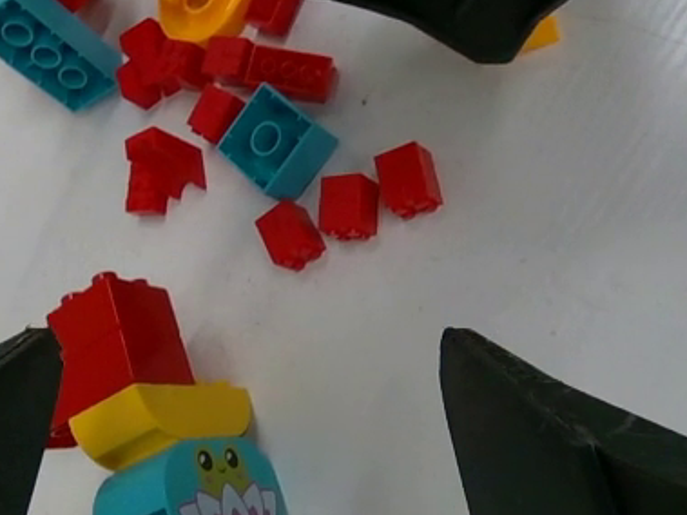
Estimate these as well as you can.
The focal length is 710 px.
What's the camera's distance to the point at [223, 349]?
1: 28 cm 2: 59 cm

1

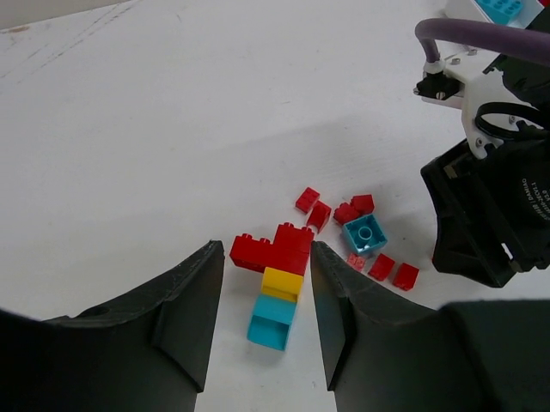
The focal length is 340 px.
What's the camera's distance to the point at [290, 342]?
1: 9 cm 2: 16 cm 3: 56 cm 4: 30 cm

4

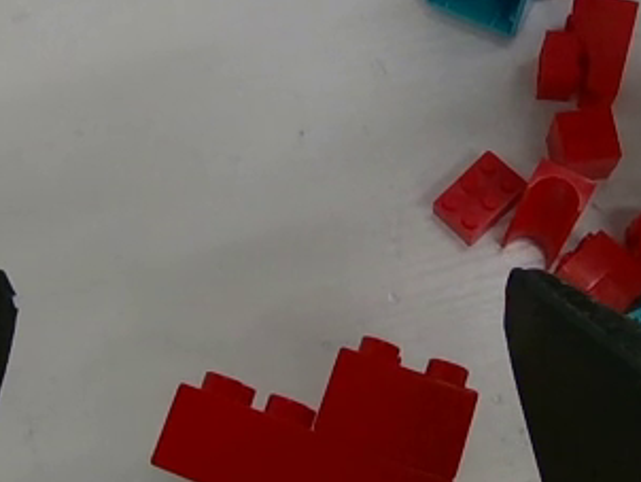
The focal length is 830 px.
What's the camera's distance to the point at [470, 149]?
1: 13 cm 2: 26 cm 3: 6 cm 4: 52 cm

2

